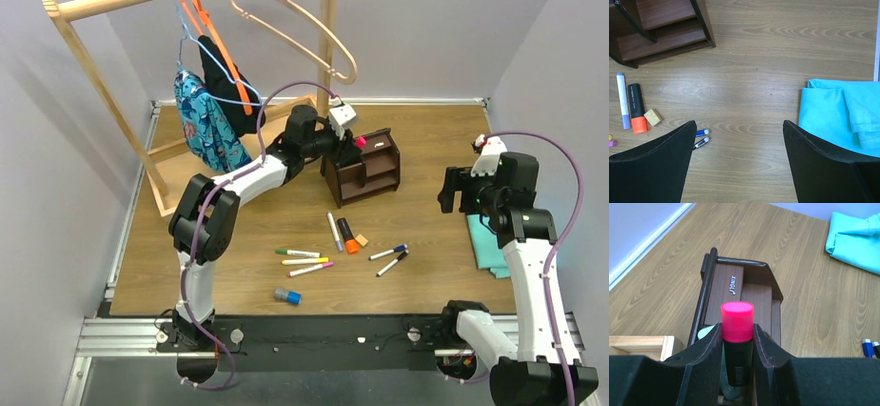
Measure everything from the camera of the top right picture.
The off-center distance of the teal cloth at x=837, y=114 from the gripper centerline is 18.3 cm to the right.
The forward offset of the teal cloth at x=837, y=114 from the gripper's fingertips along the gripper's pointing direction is 10.4 cm.
